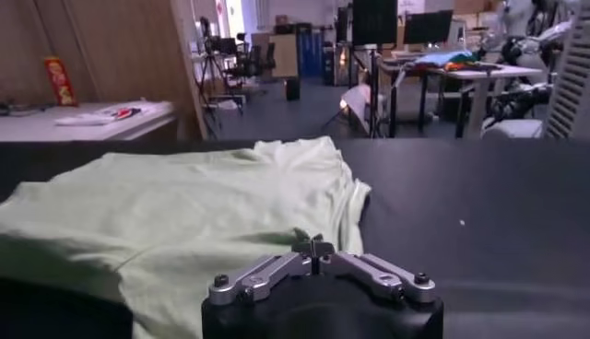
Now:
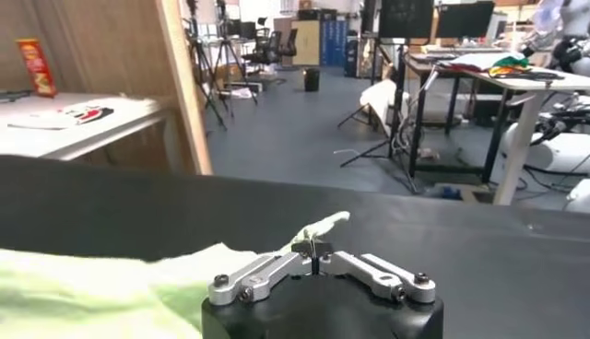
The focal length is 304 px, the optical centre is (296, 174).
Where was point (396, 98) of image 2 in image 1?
[372, 98]
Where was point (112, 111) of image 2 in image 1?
[139, 110]
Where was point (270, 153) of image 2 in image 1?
hidden
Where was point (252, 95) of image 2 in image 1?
[237, 106]
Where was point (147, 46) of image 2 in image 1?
[155, 59]
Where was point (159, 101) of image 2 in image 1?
[173, 103]
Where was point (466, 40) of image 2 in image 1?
[430, 45]
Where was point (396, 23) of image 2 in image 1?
[367, 32]
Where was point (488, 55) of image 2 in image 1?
[444, 54]
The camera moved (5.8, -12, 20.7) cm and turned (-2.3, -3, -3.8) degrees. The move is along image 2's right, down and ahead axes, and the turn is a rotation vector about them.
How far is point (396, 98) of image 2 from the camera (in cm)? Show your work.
In image 1: (372, 98)
Lens distortion: small
Without the rotation = (372, 98) rotated by (2.3, 3, 3.8) degrees = (396, 90)
Disparity in y = 90 - 98 = -8 px, too small to triangulate
Estimated depth ≈ 203.4 cm
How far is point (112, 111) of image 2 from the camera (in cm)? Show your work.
In image 1: (139, 110)
Lens distortion: small
Without the rotation = (139, 110) rotated by (2.3, 3, 3.8) degrees = (162, 89)
Disparity in x = 162 - 112 = 50 px
Pixels from centre = 162 - 296 = -134 px
Depth = (focal length × move right - pixels from centre × move ahead) / disparity = (304 × 5.8 - (-134) × 20.7) / 50 = (1763.2 - (-2773.8)) / 50 = 4537 / 50 = 90.7 cm
